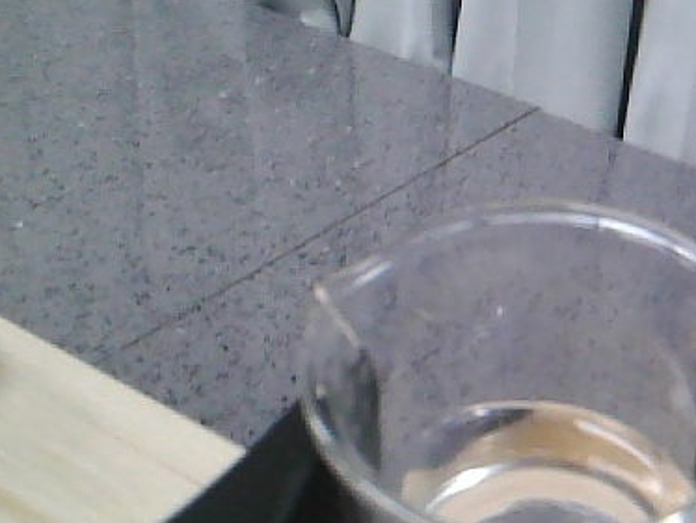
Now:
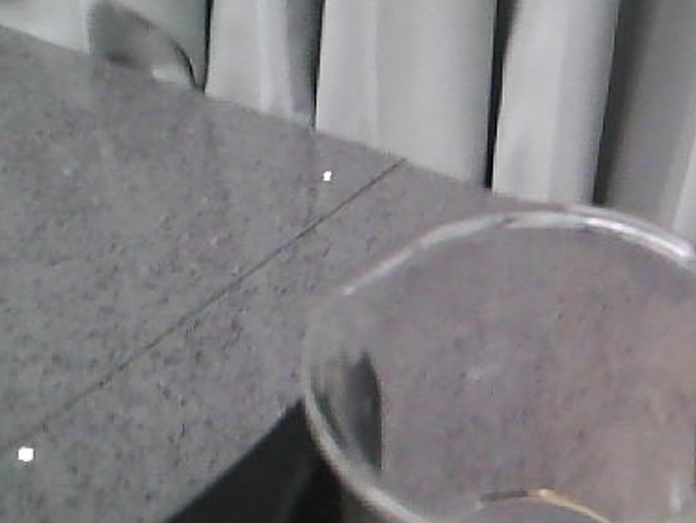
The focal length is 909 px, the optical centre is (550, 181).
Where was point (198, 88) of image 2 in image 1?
[343, 33]
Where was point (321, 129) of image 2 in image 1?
[457, 75]
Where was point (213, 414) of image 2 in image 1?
hidden
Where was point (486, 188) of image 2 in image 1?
[618, 139]
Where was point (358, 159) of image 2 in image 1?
[492, 104]
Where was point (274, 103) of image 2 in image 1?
[415, 46]
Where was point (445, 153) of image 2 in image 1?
[579, 104]
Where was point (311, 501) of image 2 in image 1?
on the gripper
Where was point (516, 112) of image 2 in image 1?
[653, 63]
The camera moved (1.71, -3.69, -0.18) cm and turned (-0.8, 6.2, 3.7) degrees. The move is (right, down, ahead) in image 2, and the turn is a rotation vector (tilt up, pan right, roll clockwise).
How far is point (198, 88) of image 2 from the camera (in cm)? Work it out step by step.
Match in image 1: (343, 33)
Lens distortion: small
Without the rotation = (343, 33) rotated by (0.8, -6.2, -3.7) degrees = (226, 32)
Shift in y = 32 - 88 = -56 px
Pixels from centre = 32 - 181 = -149 px
Depth = (focal length · move down - pixels from centre · move ahead) / shift = (909 · (-3.69) - (-149) · (-0.18)) / (-56) = (-3354.21 - 26.82) / (-56) = -3381.03 / (-56) = 60.4 cm
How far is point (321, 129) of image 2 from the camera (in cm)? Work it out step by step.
Match in image 1: (457, 75)
Lens distortion: small
Without the rotation = (457, 75) rotated by (0.8, -6.2, -3.7) degrees = (349, 70)
Shift in y = 70 - 129 = -59 px
Pixels from centre = 70 - 181 = -111 px
Depth = (focal length · move down - pixels from centre · move ahead) / shift = (909 · (-3.69) - (-111) · (-0.18)) / (-59) = (-3354.21 - 19.98) / (-59) = -3374.19 / (-59) = 57.2 cm
